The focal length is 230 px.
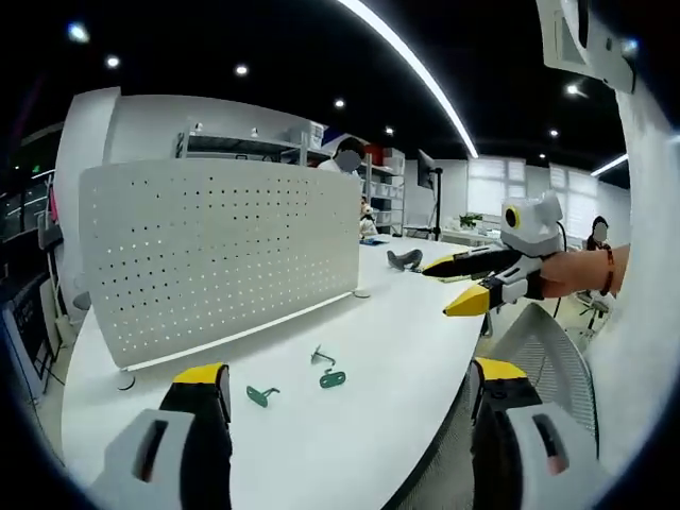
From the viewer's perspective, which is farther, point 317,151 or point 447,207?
point 447,207

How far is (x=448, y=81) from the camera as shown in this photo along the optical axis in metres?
2.188

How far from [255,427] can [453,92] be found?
13.257 feet

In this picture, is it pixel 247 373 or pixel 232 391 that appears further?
pixel 247 373

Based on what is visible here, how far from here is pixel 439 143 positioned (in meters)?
4.763

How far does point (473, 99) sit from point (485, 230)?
225.6cm

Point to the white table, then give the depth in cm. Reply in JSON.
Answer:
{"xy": [405, 319], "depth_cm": 55.3}

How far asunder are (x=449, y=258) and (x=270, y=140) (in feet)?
8.758

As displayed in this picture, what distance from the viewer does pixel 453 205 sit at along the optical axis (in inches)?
208.11

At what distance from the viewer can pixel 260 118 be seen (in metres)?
2.637

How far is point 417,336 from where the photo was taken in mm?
471

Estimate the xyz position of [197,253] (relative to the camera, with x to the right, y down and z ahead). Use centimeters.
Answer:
(-26.9, -1.3, 34.4)

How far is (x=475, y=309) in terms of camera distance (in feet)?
0.648

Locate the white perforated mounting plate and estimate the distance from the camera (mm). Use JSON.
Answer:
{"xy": [213, 255], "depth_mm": 369}

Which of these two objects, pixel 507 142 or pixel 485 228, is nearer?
pixel 485 228

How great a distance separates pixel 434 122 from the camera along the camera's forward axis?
3767 mm

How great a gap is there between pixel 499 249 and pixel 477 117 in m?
4.515

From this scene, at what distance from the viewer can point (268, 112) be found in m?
2.697

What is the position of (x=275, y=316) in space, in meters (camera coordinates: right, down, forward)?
(-0.167, 0.132, 0.508)
